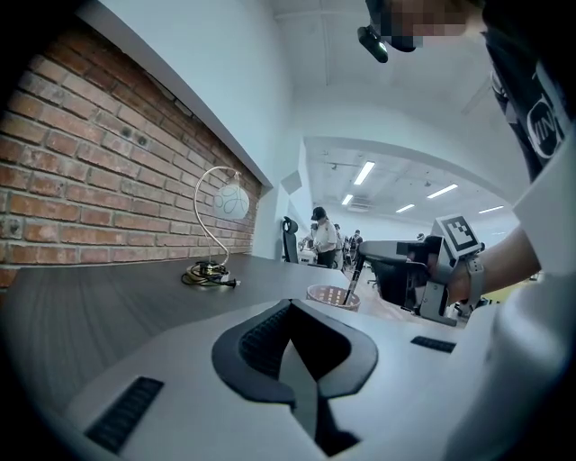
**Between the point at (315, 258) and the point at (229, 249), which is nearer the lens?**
point at (229, 249)

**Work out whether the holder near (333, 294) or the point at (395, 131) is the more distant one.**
point at (395, 131)

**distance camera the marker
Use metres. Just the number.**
0.21

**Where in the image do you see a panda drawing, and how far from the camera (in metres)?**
Not in view.

